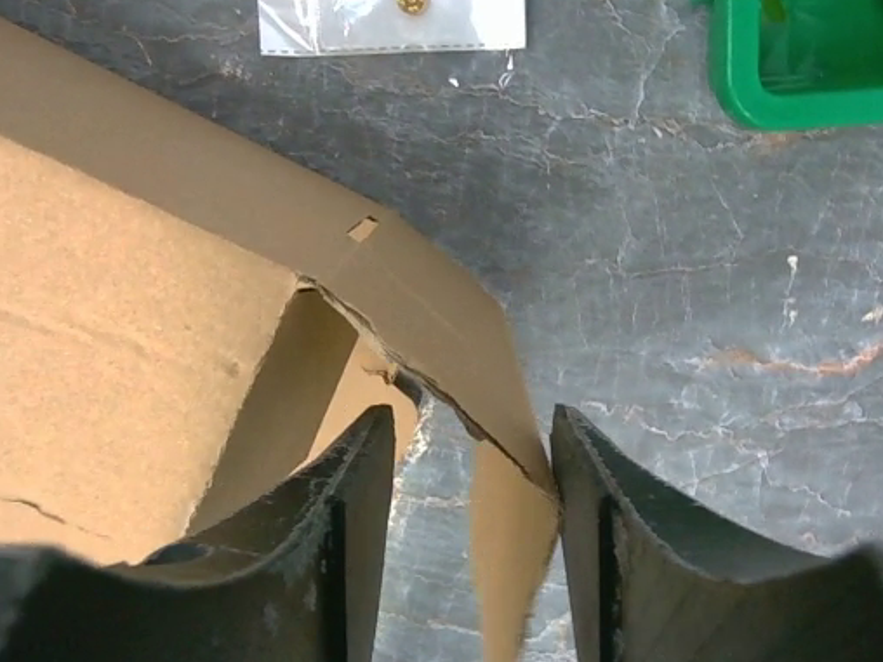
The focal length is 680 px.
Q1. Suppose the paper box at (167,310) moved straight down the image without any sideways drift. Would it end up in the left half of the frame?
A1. yes

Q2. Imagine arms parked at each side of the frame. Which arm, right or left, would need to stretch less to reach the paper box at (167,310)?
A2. left

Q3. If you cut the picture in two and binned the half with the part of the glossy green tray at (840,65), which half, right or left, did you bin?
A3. right

